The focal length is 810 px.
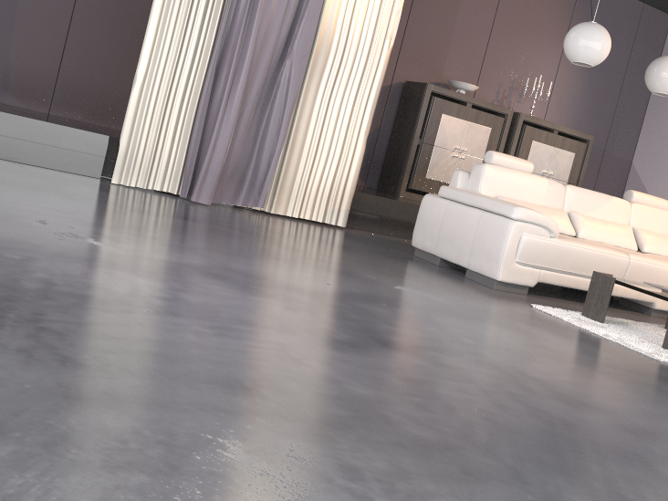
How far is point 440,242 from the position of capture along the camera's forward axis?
548 cm

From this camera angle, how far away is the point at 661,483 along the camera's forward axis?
2112mm

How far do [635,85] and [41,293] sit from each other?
8339 millimetres

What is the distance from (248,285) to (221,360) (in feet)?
3.50

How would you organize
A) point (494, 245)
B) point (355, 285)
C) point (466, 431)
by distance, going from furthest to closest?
1. point (494, 245)
2. point (355, 285)
3. point (466, 431)

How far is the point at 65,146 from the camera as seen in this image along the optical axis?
5.26m

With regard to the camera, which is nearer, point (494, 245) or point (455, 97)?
point (494, 245)

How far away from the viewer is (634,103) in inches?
364

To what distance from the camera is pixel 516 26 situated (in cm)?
815

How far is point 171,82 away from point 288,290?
8.45 ft

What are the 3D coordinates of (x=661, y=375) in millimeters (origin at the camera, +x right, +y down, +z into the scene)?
(1410, 534, 3614)

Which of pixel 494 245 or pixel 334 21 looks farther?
pixel 334 21

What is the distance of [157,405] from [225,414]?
0.49 feet

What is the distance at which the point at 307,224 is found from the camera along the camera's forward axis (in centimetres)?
601

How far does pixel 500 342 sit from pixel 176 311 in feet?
4.85

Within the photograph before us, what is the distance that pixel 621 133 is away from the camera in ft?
30.3

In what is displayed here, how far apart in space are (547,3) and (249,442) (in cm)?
763

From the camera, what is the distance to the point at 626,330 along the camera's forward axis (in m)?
4.65

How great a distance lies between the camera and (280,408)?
189cm

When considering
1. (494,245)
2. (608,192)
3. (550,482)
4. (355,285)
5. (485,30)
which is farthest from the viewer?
(608,192)

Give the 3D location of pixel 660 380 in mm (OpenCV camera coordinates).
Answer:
(1362, 536, 3502)

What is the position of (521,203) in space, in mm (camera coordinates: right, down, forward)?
(1306, -328, 5687)

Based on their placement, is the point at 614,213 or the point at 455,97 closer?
the point at 614,213
